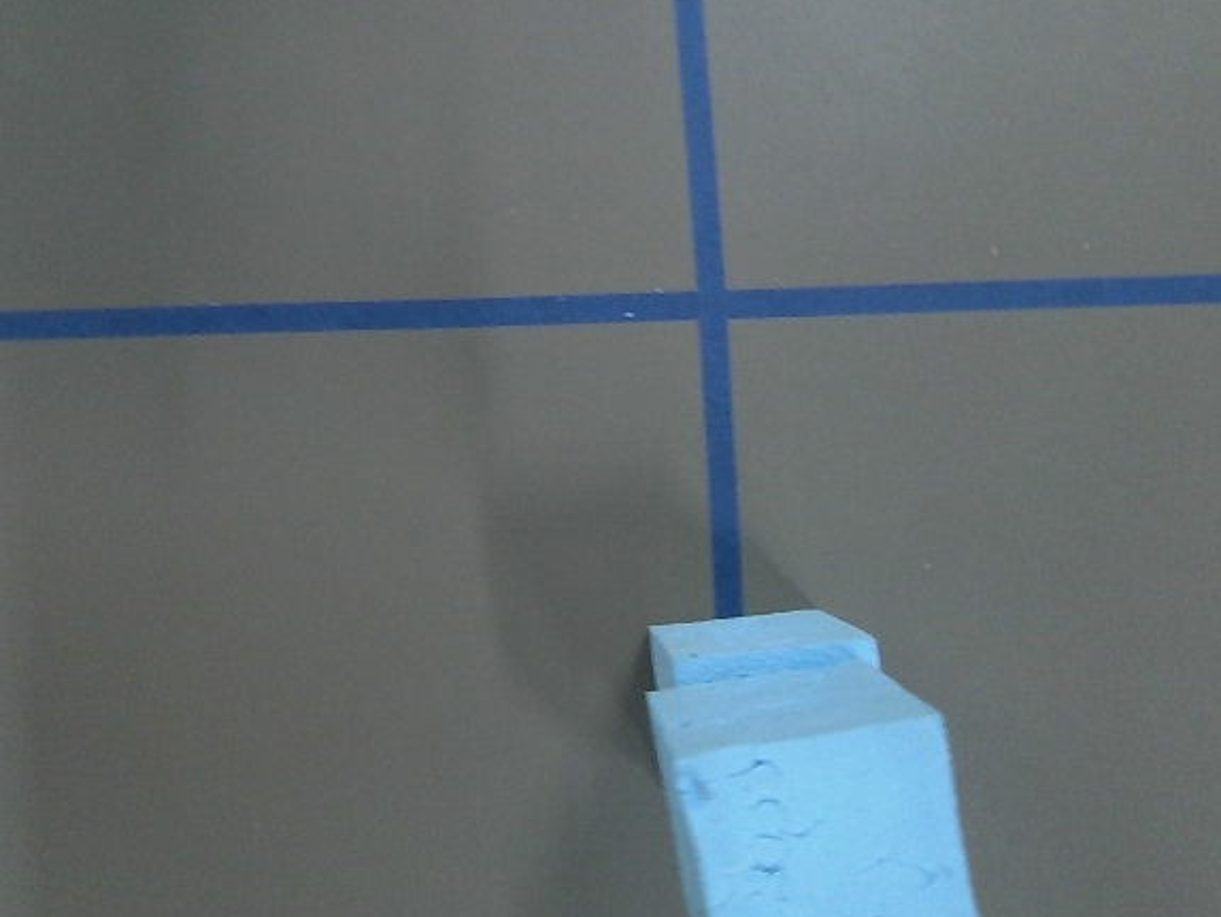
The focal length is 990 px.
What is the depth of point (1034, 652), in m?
0.341
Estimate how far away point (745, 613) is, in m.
0.337
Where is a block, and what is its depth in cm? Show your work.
Pixel: (807, 777)
Opposite edges: (674, 823), (952, 774)
Apparent span = √((952 - 674)² + (823 - 774)²) = 282 px
Real span ≈ 6.9 cm
Depth = focal length × real span / apparent span = 990 × 6.9 / 282 = 24.2 cm
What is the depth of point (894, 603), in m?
0.340
